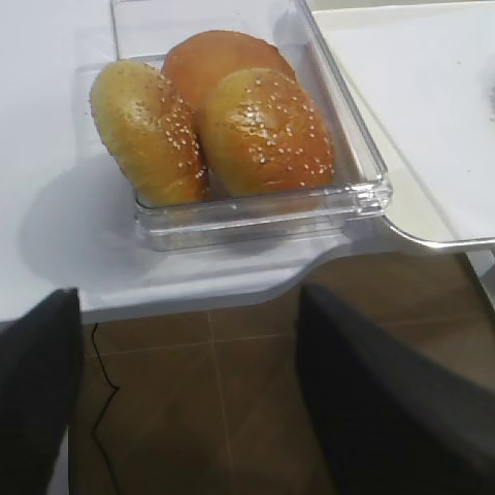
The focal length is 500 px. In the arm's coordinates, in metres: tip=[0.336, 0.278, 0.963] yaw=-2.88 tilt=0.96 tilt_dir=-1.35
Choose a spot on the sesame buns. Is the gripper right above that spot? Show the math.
Sesame buns: at (209, 130)
Spot straight below the gripper: (169, 445)
Gap right in the image ≈ 0.016 m
Gap up in the image ≈ 0.132 m
Image right, in the arm's axes = (cos(yaw), sin(yaw)) = (cos(-2.88), sin(-2.88)) = (-0.966, -0.259)
Image up, in the arm's axes = (-sin(yaw), cos(yaw)) = (0.259, -0.966)
Move = gap right × image right + gap up × image up = 0.016 × (-0.966, -0.259) + 0.132 × (0.259, -0.966) = (0.019, -0.132) m
Goal = tip + move = (0.336, 0.278) + (0.019, -0.132) = (0.355, 0.146) m
Distance to move = √(0.019² + (-0.132)²) = 0.133 m
Lined up (within 0.02 m)? 0.133 ≥ 0.02, so no
